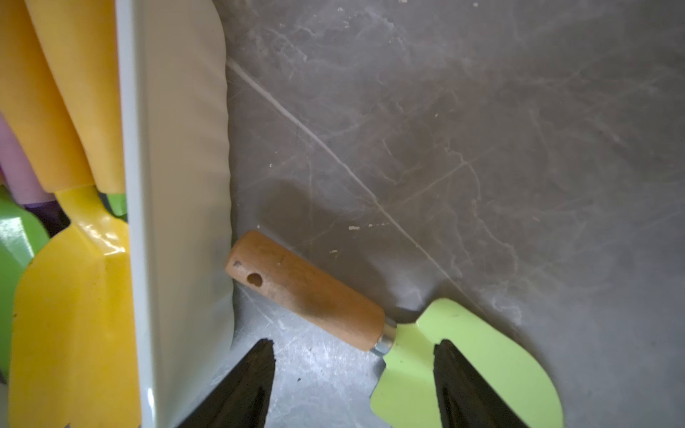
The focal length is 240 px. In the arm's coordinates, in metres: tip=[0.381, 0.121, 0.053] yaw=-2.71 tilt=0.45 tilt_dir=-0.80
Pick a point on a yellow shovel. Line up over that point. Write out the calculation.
Yellow shovel: pixel (72, 358)
Going straight down, the gripper lands at: (355, 325)
Offset right in the picture ≈ -0.131 m
Offset up in the picture ≈ -0.014 m
Picture right, in the arm's axes = (cos(yaw), sin(yaw)) = (cos(-2.71), sin(-2.71)) = (-0.908, -0.418)
Picture up, in the arm's axes = (-sin(yaw), cos(yaw)) = (0.418, -0.908)
Move = offset right * picture right + offset up * picture up = -0.131 * (-0.908, -0.418) + (-0.014) * (0.418, -0.908) = (0.113, 0.067) m
Goal = tip + move = (0.381, 0.121) + (0.113, 0.067) = (0.494, 0.188) m
Distance to move = sqrt(0.113^2 + 0.067^2) = 0.131 m
Lined up already (within 0.02 m)? 0.131 >= 0.02, so no
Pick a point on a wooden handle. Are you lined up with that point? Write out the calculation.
Wooden handle: pixel (262, 265)
Going straight down, the gripper lands at: (355, 325)
Offset right in the picture ≈ -0.039 m
Offset up in the picture ≈ 0.029 m
Picture right, in the arm's axes = (cos(yaw), sin(yaw)) = (cos(-2.71), sin(-2.71)) = (-0.908, -0.418)
Picture up, in the arm's axes = (-sin(yaw), cos(yaw)) = (0.418, -0.908)
Move = offset right * picture right + offset up * picture up = -0.039 * (-0.908, -0.418) + 0.029 * (0.418, -0.908) = (0.048, -0.010) m
Goal = tip + move = (0.381, 0.121) + (0.048, -0.010) = (0.429, 0.111) m
Distance to move = sqrt(0.048^2 + (-0.010)^2) = 0.049 m
Lined up (within 0.02 m)? 0.049 >= 0.02, so no
